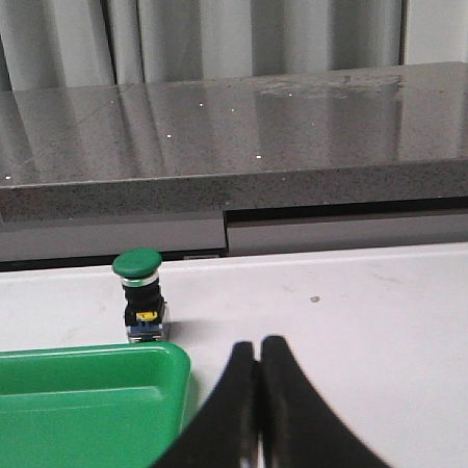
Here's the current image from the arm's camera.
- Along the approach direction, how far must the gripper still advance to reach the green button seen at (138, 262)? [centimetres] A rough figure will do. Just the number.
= 27
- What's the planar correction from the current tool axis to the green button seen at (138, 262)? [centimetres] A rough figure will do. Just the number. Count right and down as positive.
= (-10, 9)
